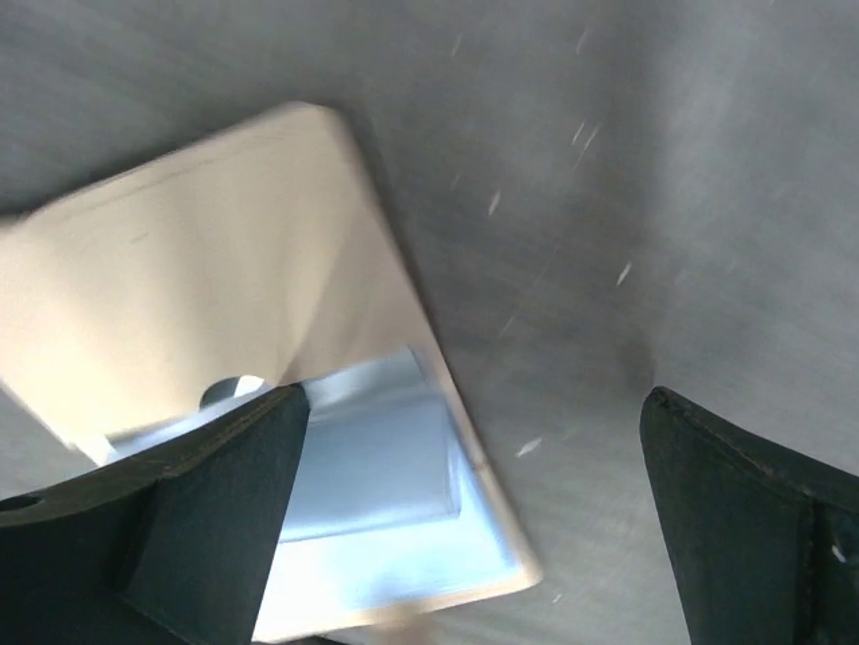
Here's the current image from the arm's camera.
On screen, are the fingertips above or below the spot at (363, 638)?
above
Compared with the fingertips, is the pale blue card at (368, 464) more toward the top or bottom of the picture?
bottom
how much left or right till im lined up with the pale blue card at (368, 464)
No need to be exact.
left 1 in
